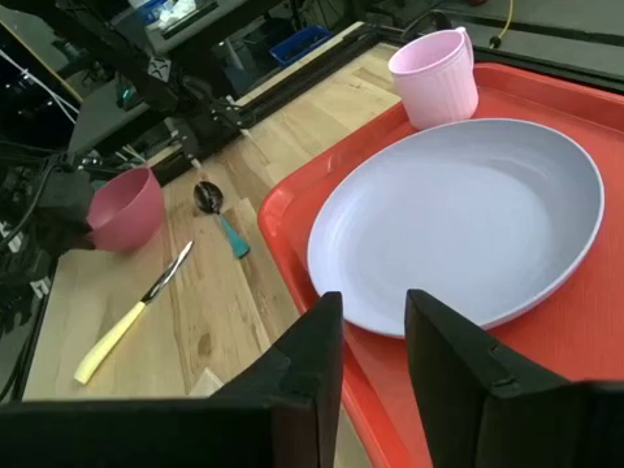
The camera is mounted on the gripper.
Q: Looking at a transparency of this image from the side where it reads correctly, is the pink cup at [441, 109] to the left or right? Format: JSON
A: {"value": "right"}
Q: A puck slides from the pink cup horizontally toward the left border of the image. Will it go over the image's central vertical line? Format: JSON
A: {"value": "yes"}
